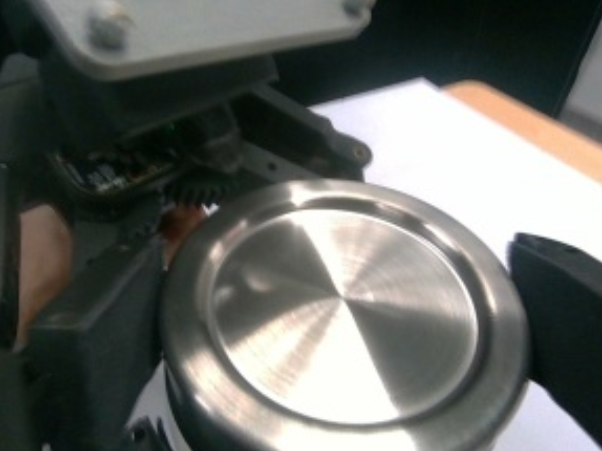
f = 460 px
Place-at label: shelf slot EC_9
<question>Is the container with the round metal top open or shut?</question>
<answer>It looks shut, with its metal top in place.</answer>
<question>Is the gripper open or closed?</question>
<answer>Open, around an object</answer>
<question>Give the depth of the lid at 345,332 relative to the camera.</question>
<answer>0.079 meters</answer>
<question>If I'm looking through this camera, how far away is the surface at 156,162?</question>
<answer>0.111 meters</answer>
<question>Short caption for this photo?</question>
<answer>Gripper around a round metal-topped object</answer>
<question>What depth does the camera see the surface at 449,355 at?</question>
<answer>0.077 meters</answer>
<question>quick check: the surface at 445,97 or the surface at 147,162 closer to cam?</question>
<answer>The surface at 147,162</answer>
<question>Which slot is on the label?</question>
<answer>EC_9</answer>
